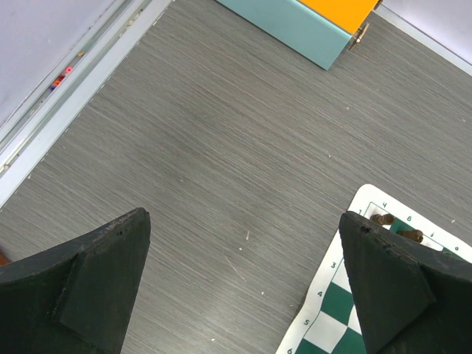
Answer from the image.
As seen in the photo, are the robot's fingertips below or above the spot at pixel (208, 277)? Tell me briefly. In the photo, the robot's fingertips are above the spot at pixel (208, 277).
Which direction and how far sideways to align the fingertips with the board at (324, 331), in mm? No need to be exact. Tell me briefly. Probably 88 mm right.
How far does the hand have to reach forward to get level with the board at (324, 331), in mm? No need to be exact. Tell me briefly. Close to 17 mm.
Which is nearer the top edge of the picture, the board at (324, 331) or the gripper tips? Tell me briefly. The gripper tips are nearer the top of the picture than the board at (324, 331).
